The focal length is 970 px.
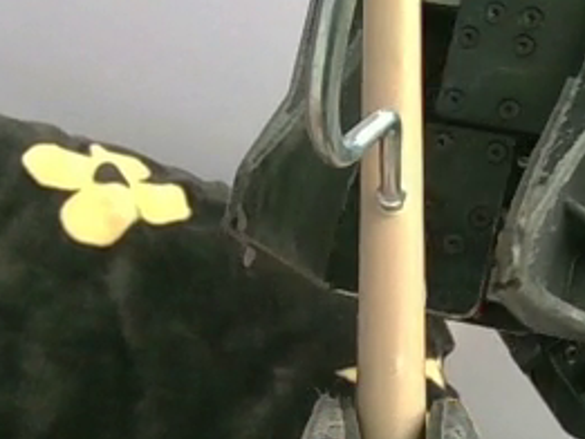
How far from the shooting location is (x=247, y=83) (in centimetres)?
83.1

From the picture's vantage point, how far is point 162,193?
23.60 inches

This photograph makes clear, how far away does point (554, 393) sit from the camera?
349 mm

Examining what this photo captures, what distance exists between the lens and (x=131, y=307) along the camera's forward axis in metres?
0.53

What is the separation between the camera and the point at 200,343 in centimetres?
53.5

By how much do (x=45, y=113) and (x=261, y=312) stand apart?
412 millimetres

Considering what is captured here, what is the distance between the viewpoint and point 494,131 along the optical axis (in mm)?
256

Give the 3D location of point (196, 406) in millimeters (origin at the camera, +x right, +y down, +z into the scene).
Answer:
(-50, 100, 519)

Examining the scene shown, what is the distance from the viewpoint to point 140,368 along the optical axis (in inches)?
20.29

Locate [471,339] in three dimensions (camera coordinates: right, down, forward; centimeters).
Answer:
(15.6, 10.4, 81.9)

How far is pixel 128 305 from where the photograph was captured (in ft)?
1.73

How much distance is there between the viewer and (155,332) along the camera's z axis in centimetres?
52.5

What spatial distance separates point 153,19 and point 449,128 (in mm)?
620

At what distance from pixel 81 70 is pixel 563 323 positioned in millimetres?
719

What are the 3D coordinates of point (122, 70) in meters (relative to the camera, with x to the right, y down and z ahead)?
(-0.141, -0.125, 0.862)
